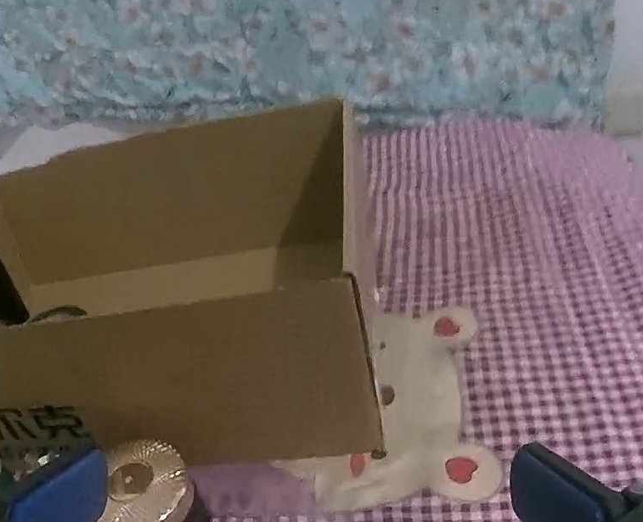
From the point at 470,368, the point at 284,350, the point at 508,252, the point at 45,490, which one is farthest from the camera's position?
the point at 508,252

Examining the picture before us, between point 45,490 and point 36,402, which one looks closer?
point 45,490

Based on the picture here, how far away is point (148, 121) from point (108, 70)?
11.7 centimetres

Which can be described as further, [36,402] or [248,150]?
[248,150]

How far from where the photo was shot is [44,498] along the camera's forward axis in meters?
0.092

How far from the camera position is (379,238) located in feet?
1.488

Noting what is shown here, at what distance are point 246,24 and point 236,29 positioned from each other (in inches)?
0.73

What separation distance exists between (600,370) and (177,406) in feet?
0.707

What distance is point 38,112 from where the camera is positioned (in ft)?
3.564

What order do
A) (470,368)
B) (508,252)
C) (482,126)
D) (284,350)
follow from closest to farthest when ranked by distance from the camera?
(284,350), (470,368), (508,252), (482,126)

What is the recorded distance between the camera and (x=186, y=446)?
29.9 centimetres

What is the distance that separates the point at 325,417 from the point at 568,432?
118 mm

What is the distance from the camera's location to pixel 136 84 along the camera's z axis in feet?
3.354

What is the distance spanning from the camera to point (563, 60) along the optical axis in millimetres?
905

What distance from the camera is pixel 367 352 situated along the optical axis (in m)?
0.260

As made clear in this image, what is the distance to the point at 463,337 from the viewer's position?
0.354m

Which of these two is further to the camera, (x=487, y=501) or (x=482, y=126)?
(x=482, y=126)

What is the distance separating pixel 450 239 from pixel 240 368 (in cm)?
21.8

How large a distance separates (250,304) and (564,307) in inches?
8.04

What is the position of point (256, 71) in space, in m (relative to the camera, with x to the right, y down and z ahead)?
(-0.102, -0.304, 0.987)

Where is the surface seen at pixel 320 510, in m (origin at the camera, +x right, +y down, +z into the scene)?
(0.000, 0.113, 0.275)

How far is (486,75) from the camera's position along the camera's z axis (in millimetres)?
940

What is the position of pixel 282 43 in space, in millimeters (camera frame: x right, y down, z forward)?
(-60, -340, 955)
